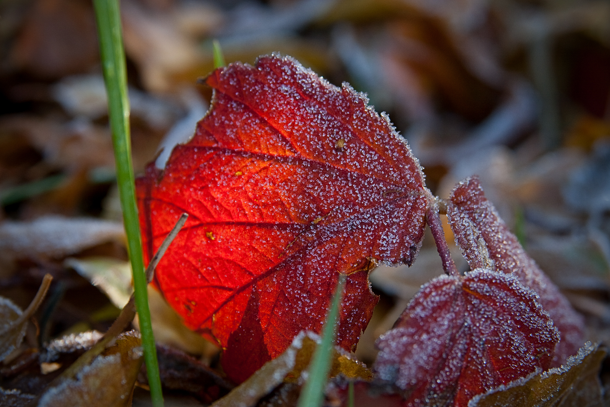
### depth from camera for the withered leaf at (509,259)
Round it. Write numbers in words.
thirteen centimetres

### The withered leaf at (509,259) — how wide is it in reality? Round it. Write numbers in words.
one centimetre

